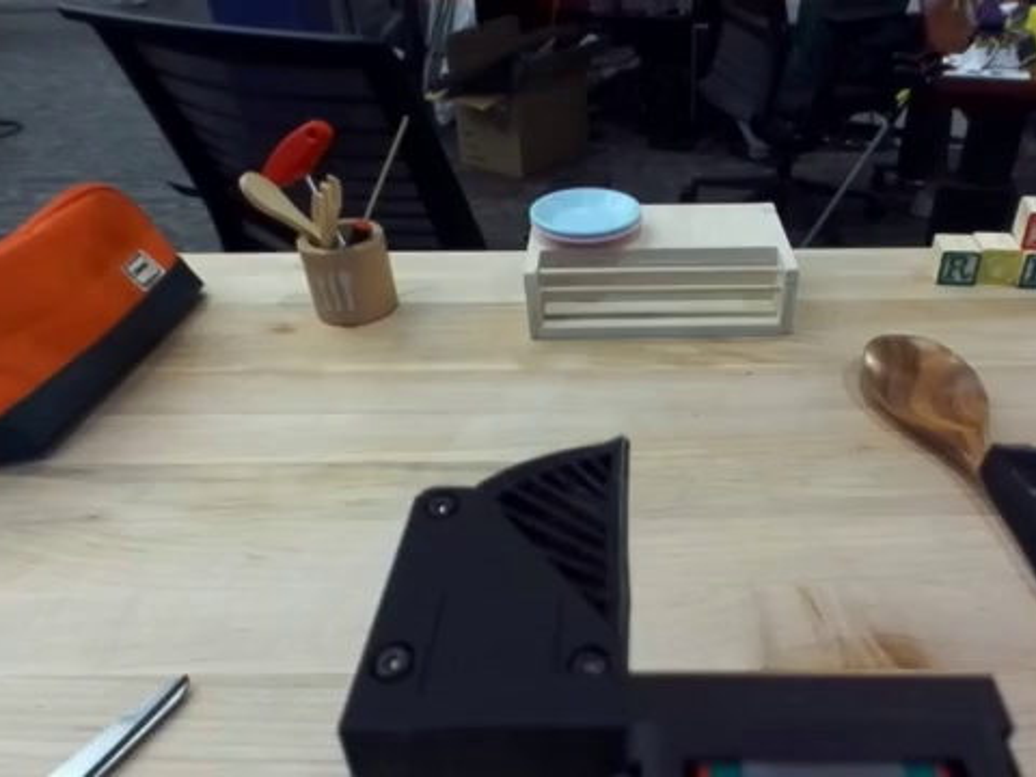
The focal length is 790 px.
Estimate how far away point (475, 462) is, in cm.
44.5
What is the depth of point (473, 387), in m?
0.50
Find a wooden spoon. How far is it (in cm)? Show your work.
Location: (920, 380)
Edge pixels: (869, 346), (987, 432)
Span in the image = √((987 − 869)² + (432 − 346)²) = 146 px
True span ≈ 8.9 cm
Distance = focal length × true span / span in the image = 790 × 8.9 / 146 = 48.2 cm
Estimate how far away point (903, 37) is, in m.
2.05
